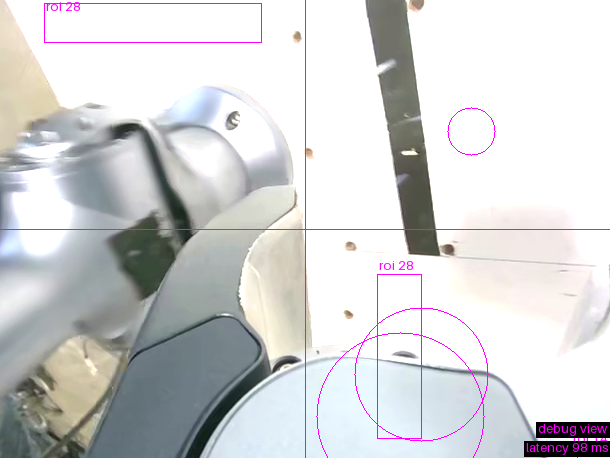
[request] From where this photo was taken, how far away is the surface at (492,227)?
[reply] 8.6 inches
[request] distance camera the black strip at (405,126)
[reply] 8.3 inches
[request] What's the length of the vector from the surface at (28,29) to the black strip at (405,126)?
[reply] 11.9 inches
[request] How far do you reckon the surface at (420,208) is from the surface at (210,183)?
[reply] 4.9 inches
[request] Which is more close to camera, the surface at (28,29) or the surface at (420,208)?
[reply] The surface at (420,208)
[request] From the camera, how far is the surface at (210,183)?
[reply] 8.7 inches
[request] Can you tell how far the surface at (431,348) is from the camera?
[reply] 11.4 inches
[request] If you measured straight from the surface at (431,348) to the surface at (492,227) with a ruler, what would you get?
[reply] 4.5 inches
